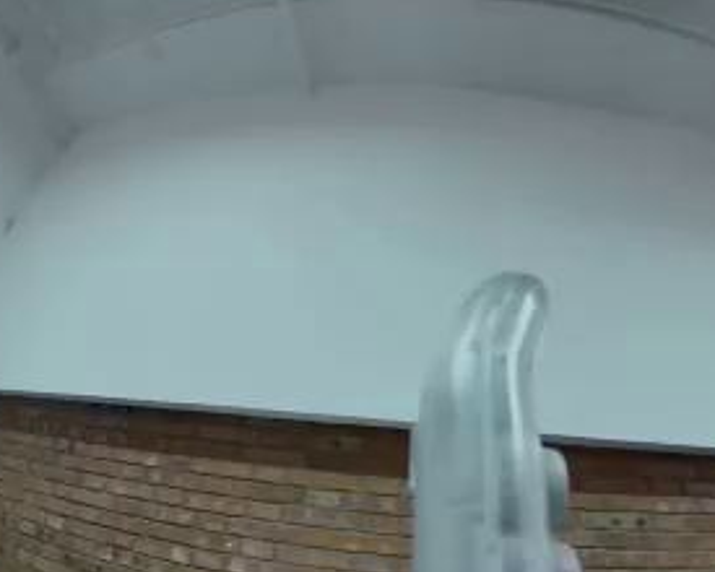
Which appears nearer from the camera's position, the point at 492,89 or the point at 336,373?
the point at 336,373

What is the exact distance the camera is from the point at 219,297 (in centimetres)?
136.2

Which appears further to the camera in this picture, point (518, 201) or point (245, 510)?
point (518, 201)

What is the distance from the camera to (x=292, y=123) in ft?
6.17

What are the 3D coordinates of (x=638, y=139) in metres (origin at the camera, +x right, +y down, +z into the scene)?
(1.194, -0.765, 1.563)

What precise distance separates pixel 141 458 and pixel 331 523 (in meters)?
0.72

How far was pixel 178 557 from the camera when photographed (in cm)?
101.4

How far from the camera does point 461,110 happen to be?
1.76 m

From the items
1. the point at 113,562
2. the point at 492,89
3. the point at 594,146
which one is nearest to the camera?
the point at 113,562

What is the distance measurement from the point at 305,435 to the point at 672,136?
208.3 centimetres

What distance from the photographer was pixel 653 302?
1061mm

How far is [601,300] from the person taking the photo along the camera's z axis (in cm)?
109.4

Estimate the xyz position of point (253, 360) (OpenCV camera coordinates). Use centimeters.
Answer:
(-31.5, 20.9, 119.3)

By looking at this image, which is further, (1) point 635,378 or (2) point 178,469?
(2) point 178,469

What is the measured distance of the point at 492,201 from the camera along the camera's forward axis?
4.576 feet

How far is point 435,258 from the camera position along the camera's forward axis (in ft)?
4.20

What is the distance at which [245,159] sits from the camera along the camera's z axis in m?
1.78

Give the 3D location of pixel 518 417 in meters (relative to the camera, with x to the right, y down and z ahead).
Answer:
(0.034, 0.026, 0.075)

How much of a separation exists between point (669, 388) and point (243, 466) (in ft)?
4.38

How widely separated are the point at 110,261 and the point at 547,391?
1704 millimetres

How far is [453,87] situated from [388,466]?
68.32 inches

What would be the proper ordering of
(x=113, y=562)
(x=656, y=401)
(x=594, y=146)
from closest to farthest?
(x=656, y=401), (x=113, y=562), (x=594, y=146)

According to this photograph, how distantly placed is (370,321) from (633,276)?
0.87 m
